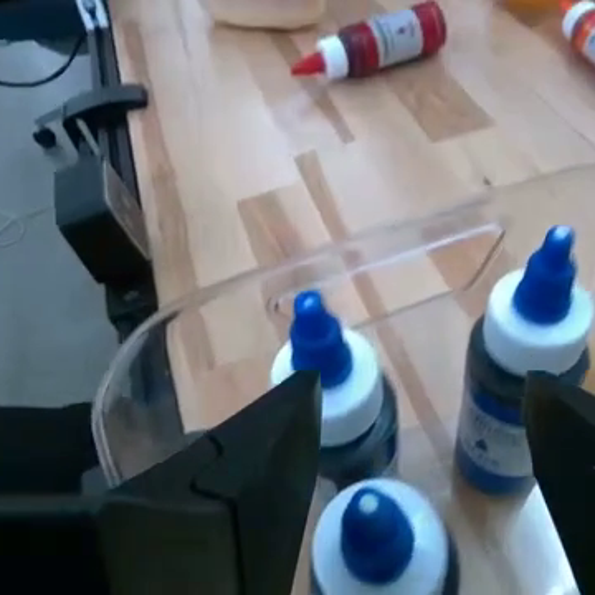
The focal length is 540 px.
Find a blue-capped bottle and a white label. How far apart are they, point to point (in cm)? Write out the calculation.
Blue-capped bottle: at (529, 333), depth ≈ 13.4 cm
White label: at (397, 27), depth ≈ 38.4 cm
Gap in the image plane ≈ 20.6 cm
Depth gap = 38.4 - 13.4 = 25.0 cm
Straight-line distance = sqrt(gap in the image plane^2 + depth gap^2) = sqrt(20.6^2 + 25.0^2) = 32.4 cm
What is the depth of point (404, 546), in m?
0.098
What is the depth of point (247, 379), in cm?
24.5
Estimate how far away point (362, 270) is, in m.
0.282
